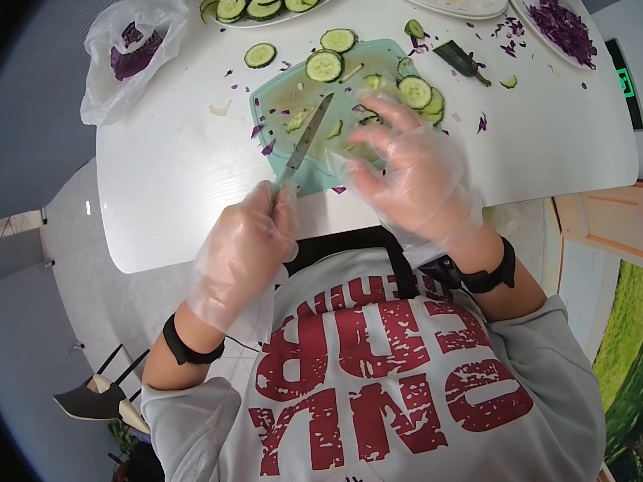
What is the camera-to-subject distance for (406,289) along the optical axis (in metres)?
0.290

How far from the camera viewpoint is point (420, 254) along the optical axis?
8.14 inches

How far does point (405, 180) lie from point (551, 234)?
1.192 meters

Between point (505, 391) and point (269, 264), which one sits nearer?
point (505, 391)

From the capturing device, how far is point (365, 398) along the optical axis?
0.168 metres

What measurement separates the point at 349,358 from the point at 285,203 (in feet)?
0.498

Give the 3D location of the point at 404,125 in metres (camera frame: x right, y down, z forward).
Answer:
(0.070, -0.100, 0.194)

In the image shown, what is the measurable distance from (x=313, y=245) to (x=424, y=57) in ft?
1.021

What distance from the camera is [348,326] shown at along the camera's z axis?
256mm

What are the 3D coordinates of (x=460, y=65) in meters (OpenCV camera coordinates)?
(0.144, -0.194, 0.196)

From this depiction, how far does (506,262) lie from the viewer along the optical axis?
19.6 centimetres

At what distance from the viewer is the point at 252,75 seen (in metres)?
0.247

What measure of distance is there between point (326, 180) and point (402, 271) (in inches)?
5.84

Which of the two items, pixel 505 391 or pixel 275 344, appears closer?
pixel 505 391

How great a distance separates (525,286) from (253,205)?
29.0 centimetres

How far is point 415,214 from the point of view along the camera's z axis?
19.4cm

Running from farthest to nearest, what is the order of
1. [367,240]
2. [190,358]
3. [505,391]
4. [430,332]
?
[367,240], [190,358], [430,332], [505,391]

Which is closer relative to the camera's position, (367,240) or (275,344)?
(275,344)

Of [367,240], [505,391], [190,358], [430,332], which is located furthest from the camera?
[367,240]

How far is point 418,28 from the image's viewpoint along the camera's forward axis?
198 mm

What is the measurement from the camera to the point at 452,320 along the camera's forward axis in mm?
202

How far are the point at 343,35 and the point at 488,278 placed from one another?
0.307 metres

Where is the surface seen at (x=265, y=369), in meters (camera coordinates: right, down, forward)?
(-0.059, 0.128, 0.228)
